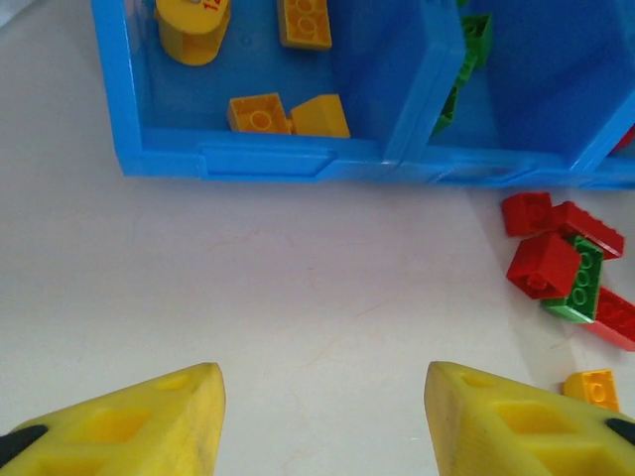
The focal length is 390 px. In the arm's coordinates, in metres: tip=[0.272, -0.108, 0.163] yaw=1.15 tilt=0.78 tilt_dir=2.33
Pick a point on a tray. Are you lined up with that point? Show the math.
Tray: at (258, 160)
Spot straight below the gripper: (235, 360)
Error right in the picture ≈ 0.001 m
Error up in the picture ≈ 0.106 m
Picture right, in the arm's axes = (cos(yaw), sin(yaw)) = (cos(1.15), sin(1.15)) = (0.408, 0.913)
Picture up, in the arm's axes = (-sin(yaw), cos(yaw)) = (-0.913, 0.408)
Move = error right × picture right + error up × picture up = 0.001 × (0.408, 0.913) + 0.106 × (-0.913, 0.408) = (-0.096, 0.044) m
New position = tip + move = (0.272, -0.108) + (-0.096, 0.044) = (0.176, -0.064) m
Length of the move = √((-0.096)² + 0.044²) = 0.106 m
Lined up (within 0.02 m)? 0.106 ≥ 0.02, so no
